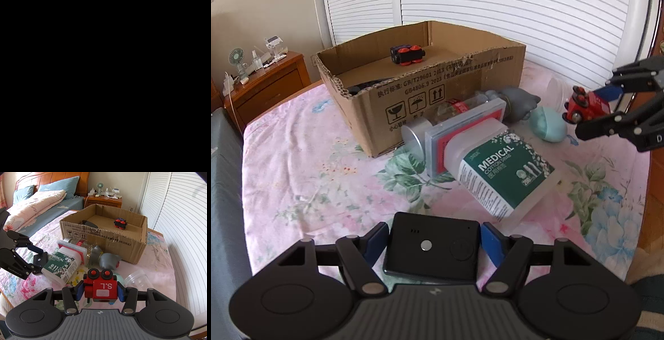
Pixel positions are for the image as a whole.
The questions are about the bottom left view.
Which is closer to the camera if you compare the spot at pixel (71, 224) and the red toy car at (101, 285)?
The red toy car at (101, 285)
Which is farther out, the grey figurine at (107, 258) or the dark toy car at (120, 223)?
The dark toy car
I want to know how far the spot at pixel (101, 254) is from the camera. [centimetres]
Roughly 23.0 centimetres
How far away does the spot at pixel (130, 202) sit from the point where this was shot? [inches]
Roughly 50.7 inches
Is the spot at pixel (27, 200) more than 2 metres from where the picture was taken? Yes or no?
No
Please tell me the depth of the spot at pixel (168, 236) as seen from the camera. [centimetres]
Roughly 49.1 centimetres
